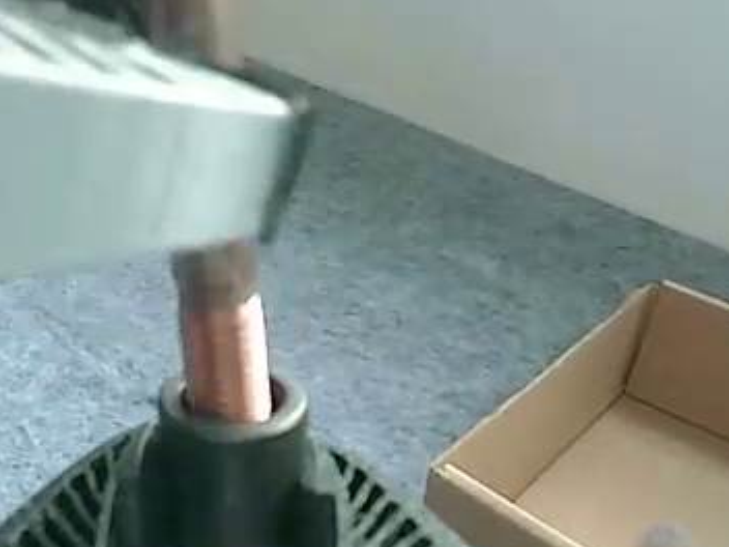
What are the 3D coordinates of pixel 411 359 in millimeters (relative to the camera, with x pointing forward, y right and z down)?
(378, 19, 35)

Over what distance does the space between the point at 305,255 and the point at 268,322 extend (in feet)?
0.201

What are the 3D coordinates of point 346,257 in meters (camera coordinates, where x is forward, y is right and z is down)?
(0.444, -0.008, -0.007)

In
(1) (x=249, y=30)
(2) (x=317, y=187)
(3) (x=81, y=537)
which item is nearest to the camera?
(3) (x=81, y=537)

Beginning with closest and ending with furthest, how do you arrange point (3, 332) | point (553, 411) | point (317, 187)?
1. point (553, 411)
2. point (3, 332)
3. point (317, 187)

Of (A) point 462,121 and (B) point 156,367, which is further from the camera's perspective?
(A) point 462,121

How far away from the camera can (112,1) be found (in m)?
0.107

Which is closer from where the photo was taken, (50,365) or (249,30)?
(50,365)

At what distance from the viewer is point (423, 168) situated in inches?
21.24

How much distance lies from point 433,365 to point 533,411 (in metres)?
0.087

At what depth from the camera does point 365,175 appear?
52.6 centimetres

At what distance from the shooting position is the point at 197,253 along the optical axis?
3.98 inches

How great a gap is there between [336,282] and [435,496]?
0.191m

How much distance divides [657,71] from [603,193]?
0.073 meters

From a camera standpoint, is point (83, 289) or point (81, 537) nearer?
point (81, 537)

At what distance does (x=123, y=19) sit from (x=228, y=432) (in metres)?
0.049

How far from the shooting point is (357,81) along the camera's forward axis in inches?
24.24

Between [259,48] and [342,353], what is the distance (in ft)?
1.159

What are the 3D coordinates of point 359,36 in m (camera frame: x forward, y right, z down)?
(0.601, -0.004, -0.152)

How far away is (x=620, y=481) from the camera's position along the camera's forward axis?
32.6 centimetres

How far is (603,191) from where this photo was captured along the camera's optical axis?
1.723 ft

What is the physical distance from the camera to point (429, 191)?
1.691 feet

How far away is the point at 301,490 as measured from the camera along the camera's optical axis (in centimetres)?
11.2
